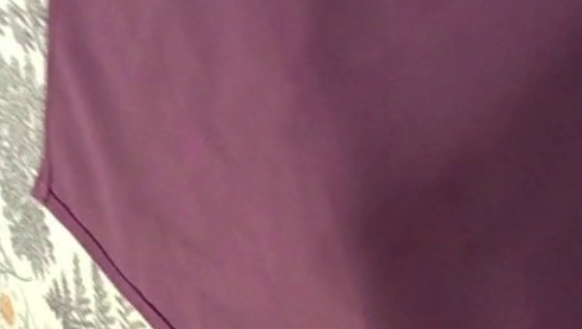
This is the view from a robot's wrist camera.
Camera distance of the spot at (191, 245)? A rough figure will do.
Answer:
Somewhere near 23 cm.
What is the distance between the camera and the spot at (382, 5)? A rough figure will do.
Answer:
About 16 cm from the camera.
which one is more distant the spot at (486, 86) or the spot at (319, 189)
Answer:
The spot at (319, 189).
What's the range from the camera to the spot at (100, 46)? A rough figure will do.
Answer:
About 25 cm.
